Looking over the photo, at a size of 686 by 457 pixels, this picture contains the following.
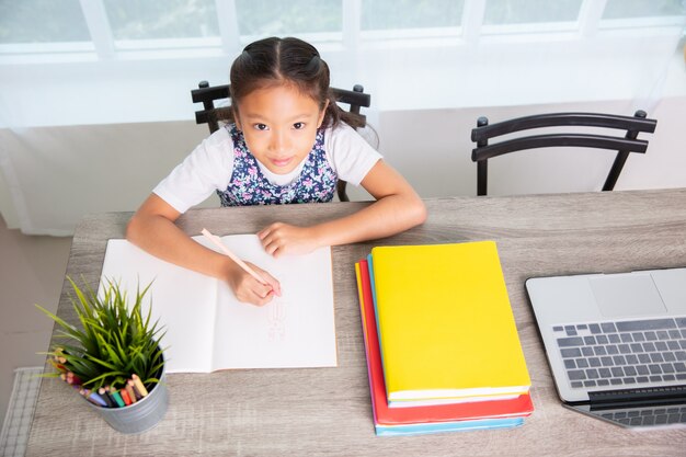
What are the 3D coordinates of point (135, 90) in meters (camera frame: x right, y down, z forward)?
(-0.59, -0.39, 1.63)

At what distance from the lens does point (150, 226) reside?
977mm

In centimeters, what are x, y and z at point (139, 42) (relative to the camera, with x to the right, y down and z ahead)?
(-55, -50, 154)

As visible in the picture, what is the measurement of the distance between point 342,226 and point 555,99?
38.0 inches

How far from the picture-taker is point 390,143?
1.74 m

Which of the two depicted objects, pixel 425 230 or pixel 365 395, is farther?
pixel 425 230

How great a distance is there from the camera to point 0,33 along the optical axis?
149 centimetres

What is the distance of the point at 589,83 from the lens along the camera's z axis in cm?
161

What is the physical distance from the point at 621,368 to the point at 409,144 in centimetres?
105

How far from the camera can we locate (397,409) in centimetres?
77

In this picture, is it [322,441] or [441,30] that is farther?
[441,30]

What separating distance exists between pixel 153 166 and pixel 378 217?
3.42 feet

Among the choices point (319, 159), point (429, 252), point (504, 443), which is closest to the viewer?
point (504, 443)

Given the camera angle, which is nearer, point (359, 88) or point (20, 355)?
point (359, 88)

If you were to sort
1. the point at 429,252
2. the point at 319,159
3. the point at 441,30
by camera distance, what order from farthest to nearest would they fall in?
the point at 441,30, the point at 319,159, the point at 429,252

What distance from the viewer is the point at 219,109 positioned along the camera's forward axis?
1.18 meters

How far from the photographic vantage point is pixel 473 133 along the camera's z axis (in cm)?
114

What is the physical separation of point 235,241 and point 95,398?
1.18 feet

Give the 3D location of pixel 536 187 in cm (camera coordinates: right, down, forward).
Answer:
(64, -13, 190)

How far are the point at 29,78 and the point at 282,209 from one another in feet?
3.30

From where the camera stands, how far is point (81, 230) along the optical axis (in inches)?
39.5

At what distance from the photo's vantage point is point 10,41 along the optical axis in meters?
1.50

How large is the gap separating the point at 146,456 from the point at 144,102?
1.15 metres
